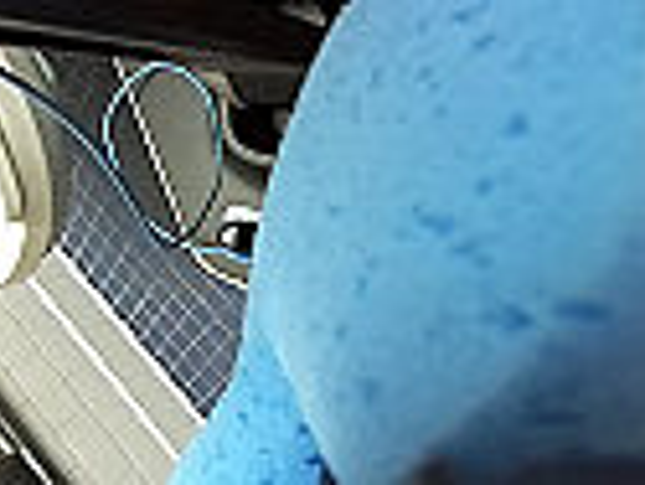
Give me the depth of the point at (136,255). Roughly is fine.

Around 1021 mm.

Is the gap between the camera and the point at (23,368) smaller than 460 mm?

No.

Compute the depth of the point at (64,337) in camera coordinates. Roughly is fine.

Around 1042 mm.

